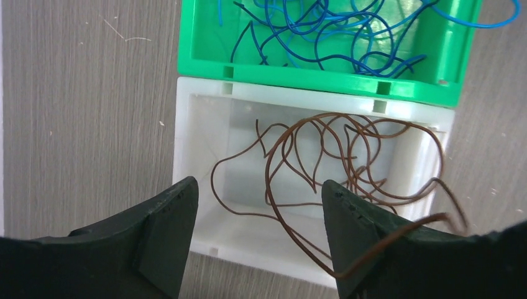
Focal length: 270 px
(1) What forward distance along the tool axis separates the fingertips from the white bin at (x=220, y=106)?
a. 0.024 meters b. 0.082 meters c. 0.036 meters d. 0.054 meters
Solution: b
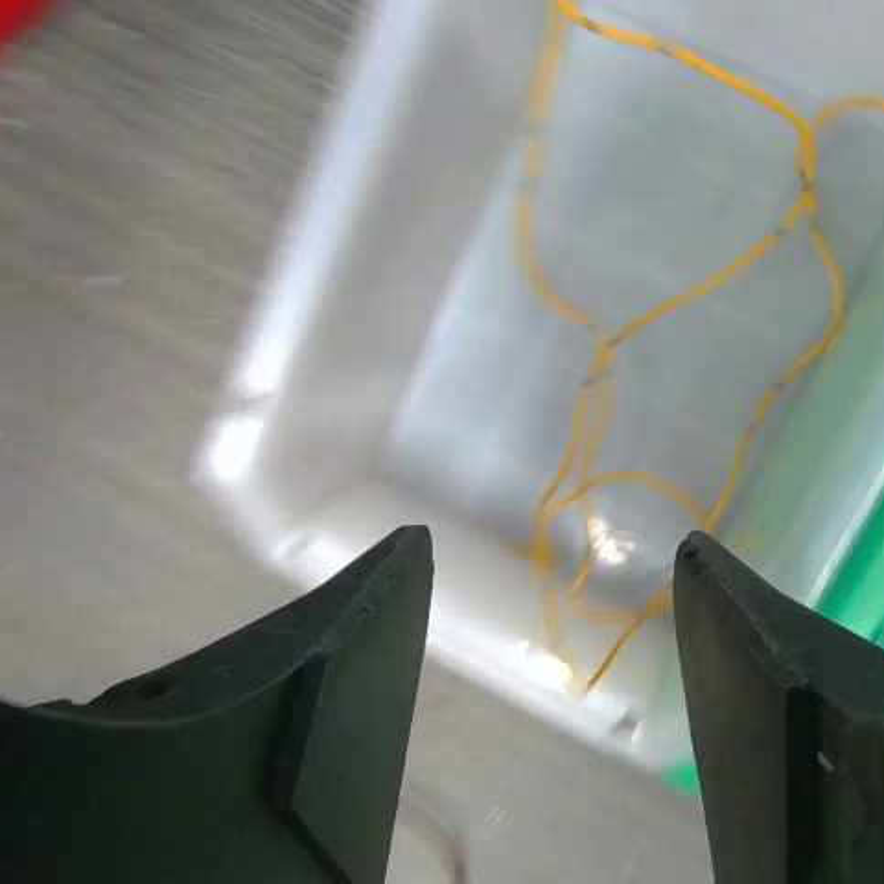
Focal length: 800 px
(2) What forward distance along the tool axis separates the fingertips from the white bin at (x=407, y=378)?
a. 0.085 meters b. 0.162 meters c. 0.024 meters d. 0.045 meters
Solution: a
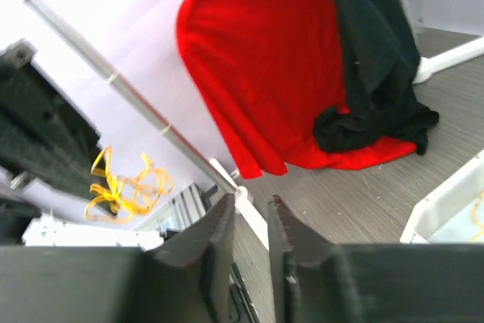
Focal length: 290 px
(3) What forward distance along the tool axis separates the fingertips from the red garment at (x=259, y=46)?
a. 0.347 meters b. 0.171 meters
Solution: a
